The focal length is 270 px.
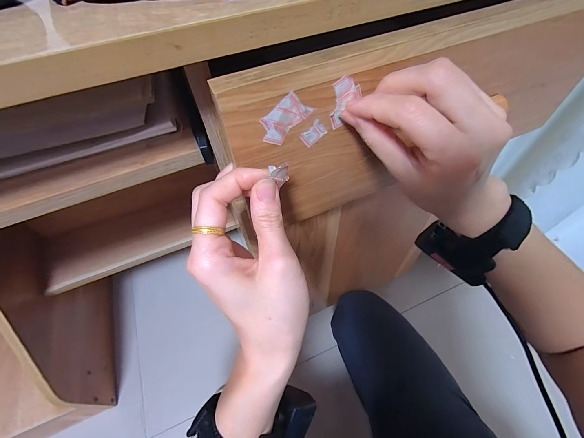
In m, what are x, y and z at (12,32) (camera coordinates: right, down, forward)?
(-0.146, -0.097, 0.141)

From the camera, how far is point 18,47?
0.419ft

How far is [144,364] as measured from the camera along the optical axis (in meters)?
0.759

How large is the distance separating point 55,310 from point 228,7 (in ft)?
2.415

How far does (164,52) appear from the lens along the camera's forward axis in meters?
0.139

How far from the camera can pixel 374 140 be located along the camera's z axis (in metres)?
0.185

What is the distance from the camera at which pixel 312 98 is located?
0.567 ft

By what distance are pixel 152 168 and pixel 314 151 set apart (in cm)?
14.2

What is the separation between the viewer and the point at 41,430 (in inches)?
23.42

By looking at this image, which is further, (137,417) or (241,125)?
(137,417)

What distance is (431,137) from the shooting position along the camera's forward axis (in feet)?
0.487

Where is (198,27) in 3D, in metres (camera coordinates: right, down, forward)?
(-0.048, -0.098, 0.139)

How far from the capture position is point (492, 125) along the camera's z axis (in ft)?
0.481

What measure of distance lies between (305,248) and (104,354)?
68.5 centimetres

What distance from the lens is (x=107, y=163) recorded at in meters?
0.238

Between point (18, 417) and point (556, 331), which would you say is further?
point (18, 417)

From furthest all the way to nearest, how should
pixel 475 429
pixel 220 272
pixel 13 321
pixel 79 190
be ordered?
pixel 13 321 > pixel 475 429 > pixel 79 190 > pixel 220 272

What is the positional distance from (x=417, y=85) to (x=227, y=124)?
11.0 cm

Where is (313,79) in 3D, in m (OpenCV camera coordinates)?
(0.013, -0.083, 0.163)

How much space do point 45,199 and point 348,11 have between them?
0.863 ft

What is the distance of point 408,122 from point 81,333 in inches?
33.71

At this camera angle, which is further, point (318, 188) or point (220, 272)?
point (318, 188)

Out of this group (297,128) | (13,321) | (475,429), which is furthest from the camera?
(13,321)
